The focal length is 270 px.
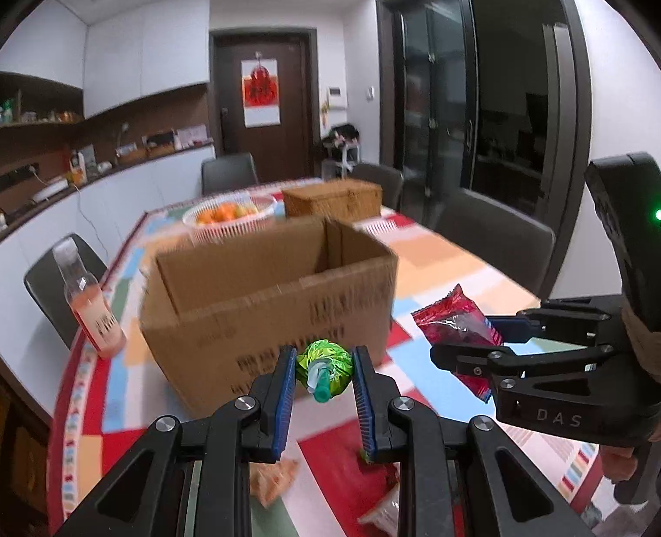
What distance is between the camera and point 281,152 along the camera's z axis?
2.385 metres

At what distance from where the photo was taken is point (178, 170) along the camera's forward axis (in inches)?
64.97

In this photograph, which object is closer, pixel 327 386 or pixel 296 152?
pixel 327 386

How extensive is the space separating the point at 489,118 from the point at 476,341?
1.729 meters

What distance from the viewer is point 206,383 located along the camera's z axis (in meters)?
0.200

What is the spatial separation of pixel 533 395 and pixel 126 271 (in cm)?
75.5

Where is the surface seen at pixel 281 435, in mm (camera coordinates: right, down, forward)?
(-15, 52, 70)

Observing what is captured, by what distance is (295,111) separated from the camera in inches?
88.25

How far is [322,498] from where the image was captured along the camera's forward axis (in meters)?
0.175

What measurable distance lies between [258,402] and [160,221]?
3.430ft

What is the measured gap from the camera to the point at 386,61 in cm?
155.6

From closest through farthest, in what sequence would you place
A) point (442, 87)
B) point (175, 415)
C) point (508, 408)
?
point (508, 408), point (175, 415), point (442, 87)

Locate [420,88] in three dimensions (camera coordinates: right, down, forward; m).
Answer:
(0.638, -1.275, 1.496)

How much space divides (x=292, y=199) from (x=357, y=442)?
1.960 feet

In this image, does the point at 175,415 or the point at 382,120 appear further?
the point at 382,120

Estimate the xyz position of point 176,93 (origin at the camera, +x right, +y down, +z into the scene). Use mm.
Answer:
(-1207, -1435, 1534)

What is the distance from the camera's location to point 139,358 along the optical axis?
0.310 metres

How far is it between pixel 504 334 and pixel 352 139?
2.359 metres

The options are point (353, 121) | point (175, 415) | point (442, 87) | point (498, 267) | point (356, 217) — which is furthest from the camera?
point (353, 121)

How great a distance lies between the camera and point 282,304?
20.1 cm

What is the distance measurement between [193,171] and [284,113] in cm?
107.0

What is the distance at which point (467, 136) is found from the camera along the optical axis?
1289mm
